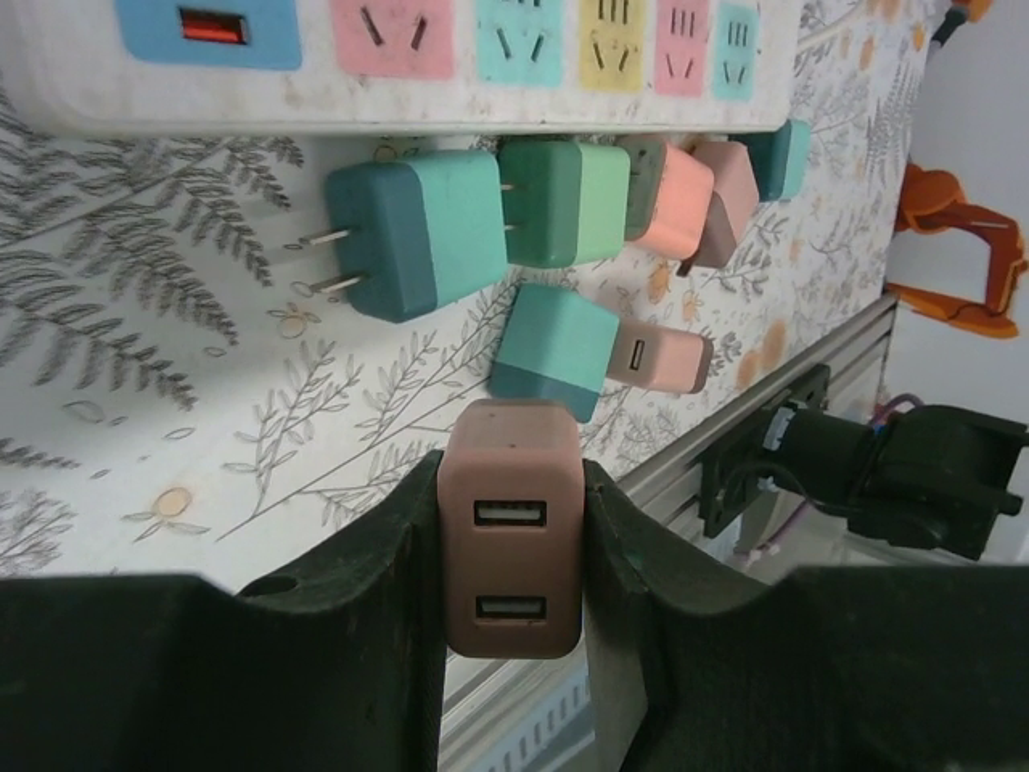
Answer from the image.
Operator: If you measured from the camera, would the brown USB plug or the loose plugs be closer?
Robot: the brown USB plug
Operator: What's the range from the camera to the table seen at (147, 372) (centimeters)?
Robot: 15.3cm
Operator: Looking at the picture, what's the actual width of the brown USB plug (centimeters)?
Robot: 2.5cm
